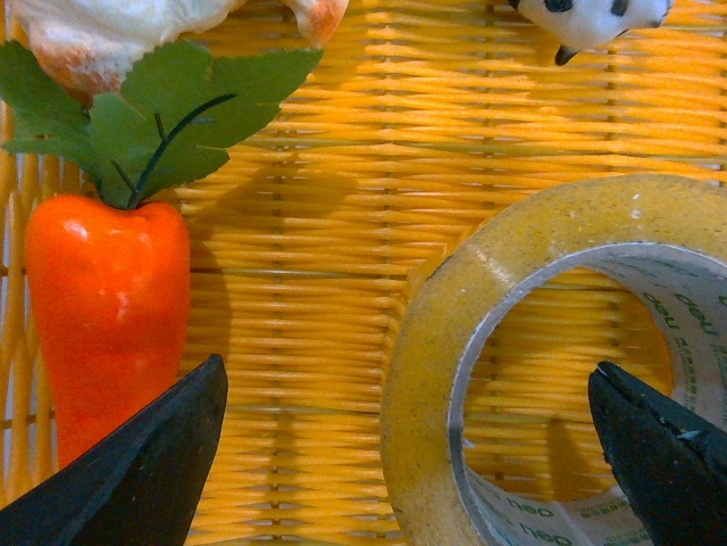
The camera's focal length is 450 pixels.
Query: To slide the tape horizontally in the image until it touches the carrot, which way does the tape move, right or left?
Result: Left
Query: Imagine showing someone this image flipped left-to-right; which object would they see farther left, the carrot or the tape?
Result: The tape
